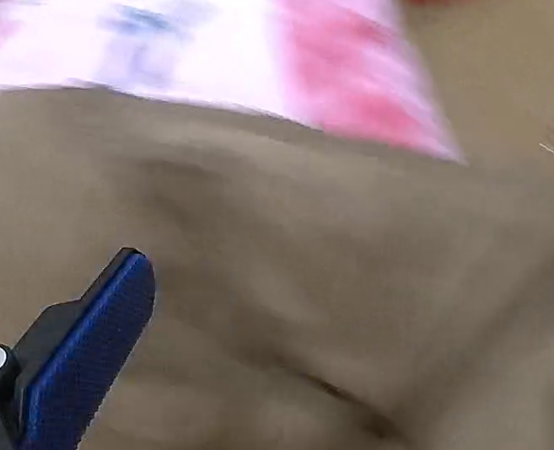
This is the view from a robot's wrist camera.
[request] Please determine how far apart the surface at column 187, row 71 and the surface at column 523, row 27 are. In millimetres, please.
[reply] approximately 996 mm
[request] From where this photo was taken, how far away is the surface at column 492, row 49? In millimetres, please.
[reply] approximately 1095 mm
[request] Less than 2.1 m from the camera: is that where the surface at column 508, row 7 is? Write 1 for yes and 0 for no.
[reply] 1
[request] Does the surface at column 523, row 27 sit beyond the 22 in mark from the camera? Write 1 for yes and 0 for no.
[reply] 1
